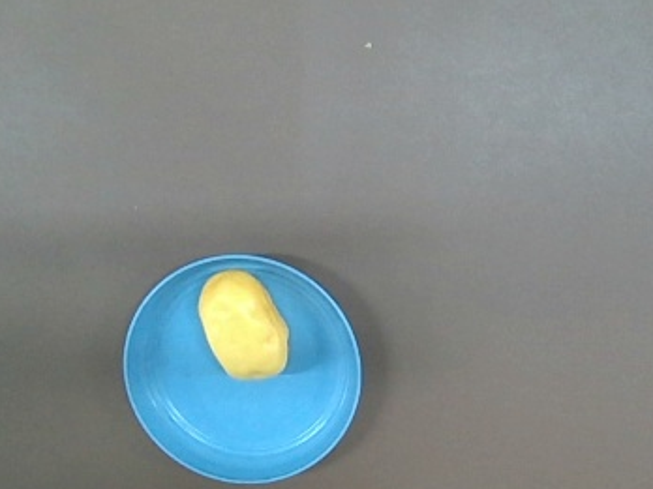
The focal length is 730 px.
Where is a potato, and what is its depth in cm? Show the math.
Position in the image: (244, 323)
Endpoints: (217, 273), (269, 377)
Size in the image = sqrt((269 - 217)^2 + (377 - 273)^2) = 116 px
Real size: about 9.2 cm
Distance from the camera = focal length * real size / size in the image = 730 * 9.2 / 116 = 57.9 cm
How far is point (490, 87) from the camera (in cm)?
57.1
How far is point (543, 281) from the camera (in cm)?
60.2
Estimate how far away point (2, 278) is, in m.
0.61
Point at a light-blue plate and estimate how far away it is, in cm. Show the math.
Position in the image: (235, 431)
Endpoints: (124, 369), (361, 369)
Size in the image = 361 - 124 = 237 px
Real size: about 19.7 cm
Distance from the camera = focal length * real size / size in the image = 730 * 19.7 / 237 = 60.7 cm
